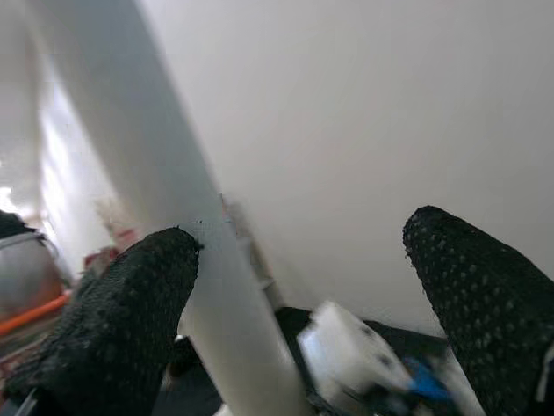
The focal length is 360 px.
| camera range to the point at (x=124, y=273) | 0.073 m. |
| the point at (x=133, y=308) camera distance | 0.066 m. |
| the point at (x=133, y=308)–the point at (x=149, y=396) distance | 0.019 m. |
| additional distance the point at (x=233, y=310) beyond the point at (x=455, y=309) | 0.036 m. |
| the point at (x=198, y=235) or the point at (x=424, y=23) in front | The point at (x=198, y=235). |
| the point at (x=149, y=396) depth from viewpoint | 0.070 m. |
| the point at (x=233, y=310) to the point at (x=424, y=23) dist | 0.502 m. |
| real distance the point at (x=198, y=235) to the point at (x=124, y=273) | 0.033 m. |
